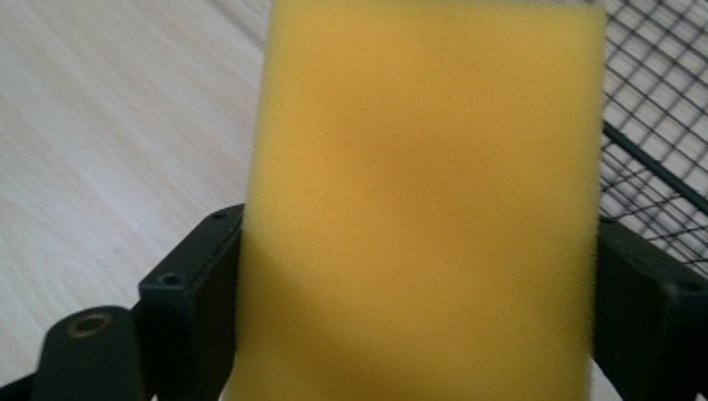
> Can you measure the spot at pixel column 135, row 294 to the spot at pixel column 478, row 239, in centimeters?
17.7 centimeters
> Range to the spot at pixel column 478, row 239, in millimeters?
79 millimeters
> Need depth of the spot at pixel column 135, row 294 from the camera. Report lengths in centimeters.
19.9 centimeters
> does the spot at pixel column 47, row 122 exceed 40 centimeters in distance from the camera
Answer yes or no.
no
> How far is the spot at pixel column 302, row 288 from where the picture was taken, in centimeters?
8.1 centimeters
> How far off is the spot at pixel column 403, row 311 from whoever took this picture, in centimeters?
7.9 centimeters
